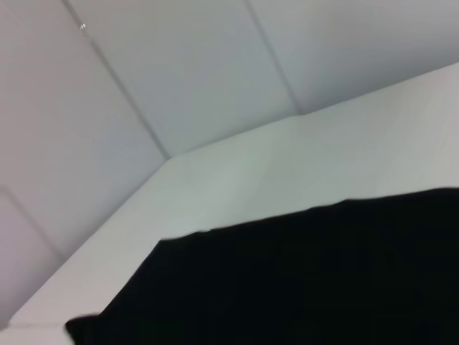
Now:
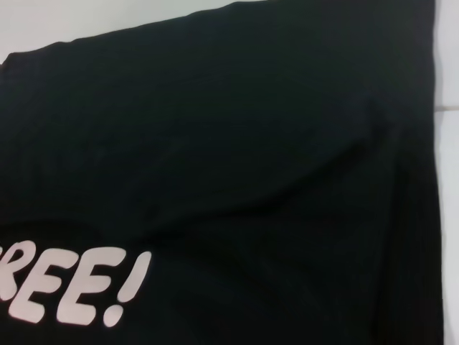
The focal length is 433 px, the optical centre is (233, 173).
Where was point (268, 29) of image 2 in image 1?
[382, 224]
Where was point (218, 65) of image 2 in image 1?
[337, 256]
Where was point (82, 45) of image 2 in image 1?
[217, 234]
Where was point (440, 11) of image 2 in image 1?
out of view
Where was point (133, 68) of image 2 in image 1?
[261, 257]
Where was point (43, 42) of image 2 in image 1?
[185, 231]
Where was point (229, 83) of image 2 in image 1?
[349, 275]
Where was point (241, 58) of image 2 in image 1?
[358, 251]
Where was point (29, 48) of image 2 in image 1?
[174, 236]
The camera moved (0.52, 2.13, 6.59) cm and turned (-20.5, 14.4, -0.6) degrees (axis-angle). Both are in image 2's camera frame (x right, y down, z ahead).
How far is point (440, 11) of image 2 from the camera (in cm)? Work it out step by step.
Same point in image 1: out of view, so can't triangulate
Depth ≈ 37.0 cm
